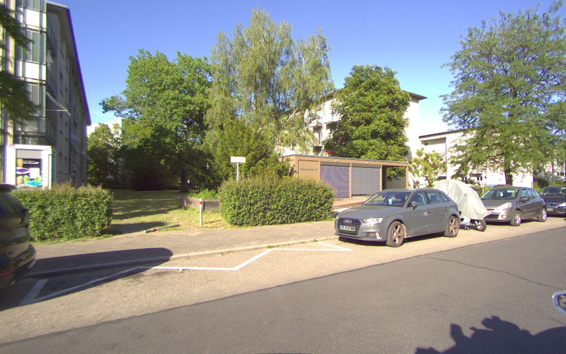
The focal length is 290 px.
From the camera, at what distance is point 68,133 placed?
2475 cm

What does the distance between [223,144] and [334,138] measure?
16552 millimetres

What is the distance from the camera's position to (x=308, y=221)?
11.0 meters

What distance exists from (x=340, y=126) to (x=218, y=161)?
15.5 m

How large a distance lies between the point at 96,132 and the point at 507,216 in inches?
3599

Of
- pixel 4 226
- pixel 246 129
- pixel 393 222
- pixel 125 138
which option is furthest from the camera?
pixel 125 138

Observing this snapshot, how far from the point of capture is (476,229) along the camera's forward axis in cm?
955

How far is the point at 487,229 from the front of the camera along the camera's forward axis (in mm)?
9477

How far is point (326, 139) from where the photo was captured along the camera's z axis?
103ft

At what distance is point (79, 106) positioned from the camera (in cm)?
3673

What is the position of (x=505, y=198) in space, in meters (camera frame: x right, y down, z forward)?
(8.68, 0.72, 11.44)

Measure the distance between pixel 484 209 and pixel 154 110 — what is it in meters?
32.6

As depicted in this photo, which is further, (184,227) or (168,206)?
(168,206)

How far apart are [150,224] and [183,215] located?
6.45ft

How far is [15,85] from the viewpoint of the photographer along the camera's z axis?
10298mm

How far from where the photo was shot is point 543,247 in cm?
670

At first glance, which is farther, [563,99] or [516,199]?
[563,99]

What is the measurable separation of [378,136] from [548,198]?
48.6 feet

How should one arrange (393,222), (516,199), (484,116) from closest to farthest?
(393,222) → (516,199) → (484,116)

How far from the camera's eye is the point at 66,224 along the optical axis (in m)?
7.59

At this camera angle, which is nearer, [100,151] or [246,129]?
[246,129]

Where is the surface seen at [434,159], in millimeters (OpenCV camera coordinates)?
(18397, -2276, 35675)

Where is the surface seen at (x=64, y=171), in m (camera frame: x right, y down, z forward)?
(-17.31, -0.55, 22.79)
